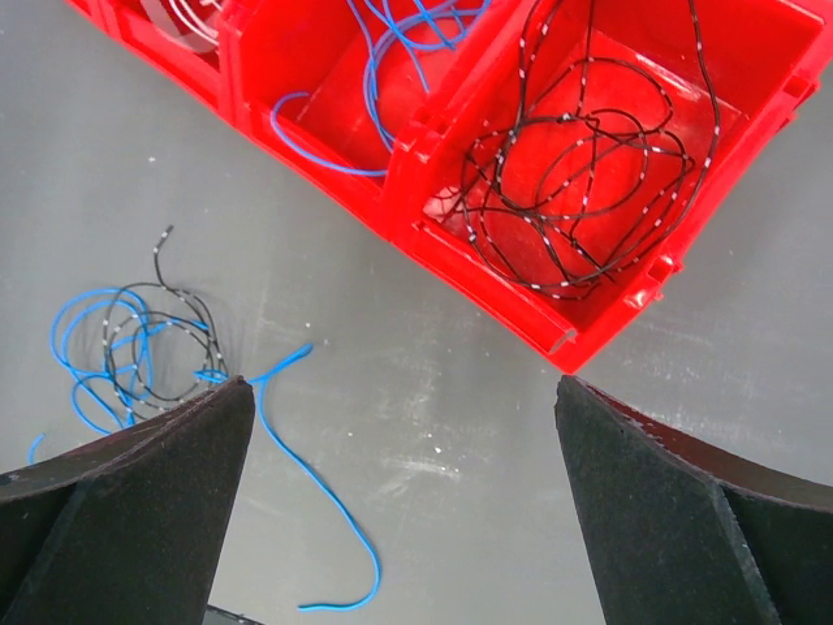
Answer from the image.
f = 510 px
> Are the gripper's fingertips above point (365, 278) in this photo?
no
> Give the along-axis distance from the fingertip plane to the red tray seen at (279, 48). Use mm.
216
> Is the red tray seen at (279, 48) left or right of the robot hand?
left
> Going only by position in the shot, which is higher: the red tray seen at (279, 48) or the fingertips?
the red tray seen at (279, 48)
